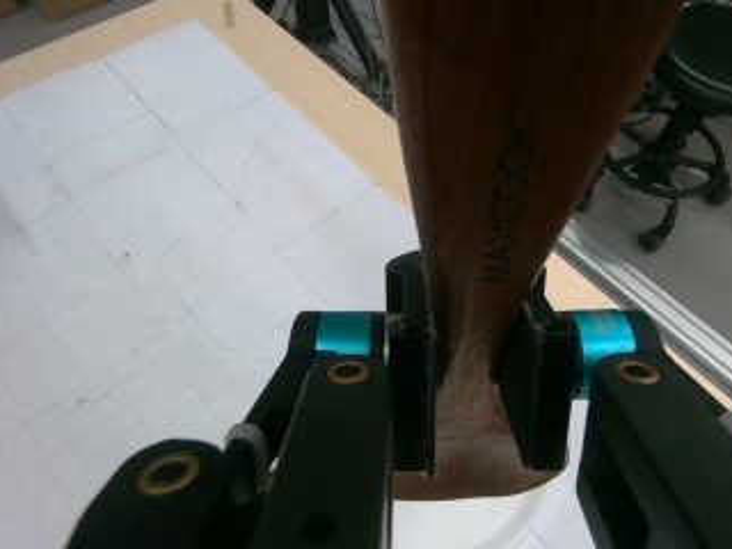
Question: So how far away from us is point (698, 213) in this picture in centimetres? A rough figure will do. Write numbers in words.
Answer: One hundred twenty-five centimetres.

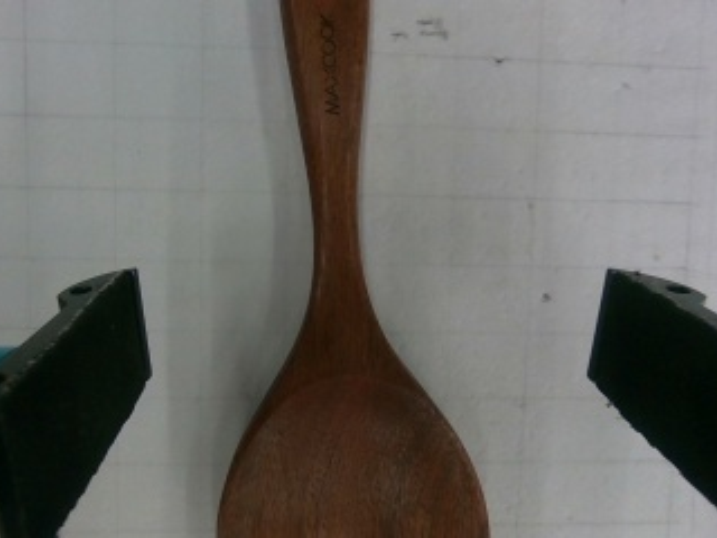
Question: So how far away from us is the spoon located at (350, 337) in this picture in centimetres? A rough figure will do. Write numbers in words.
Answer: Thirteen centimetres.

